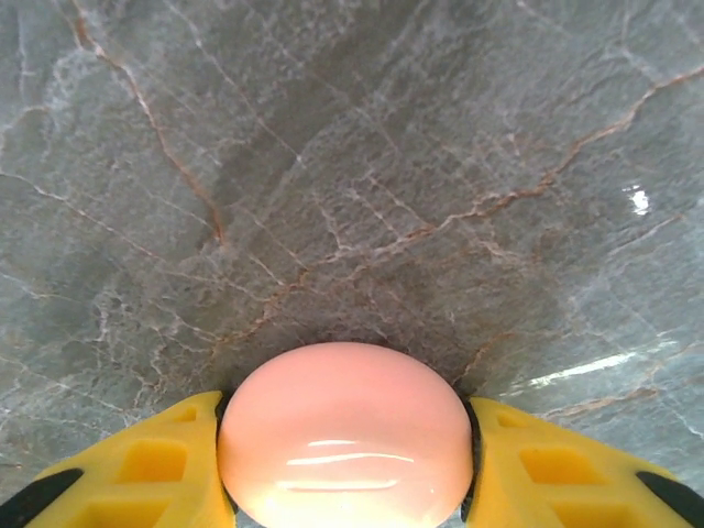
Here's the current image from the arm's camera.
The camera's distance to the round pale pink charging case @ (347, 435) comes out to 7.2 cm.
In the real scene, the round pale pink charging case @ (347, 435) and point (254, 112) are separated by 5.4 cm, point to point.
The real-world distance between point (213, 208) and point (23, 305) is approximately 4.7 cm.
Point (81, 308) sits 8.4 cm from the camera.
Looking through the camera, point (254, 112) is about 6.4 cm away.
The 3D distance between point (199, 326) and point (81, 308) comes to 2.3 cm.
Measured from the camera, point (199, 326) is 8.5 cm away.
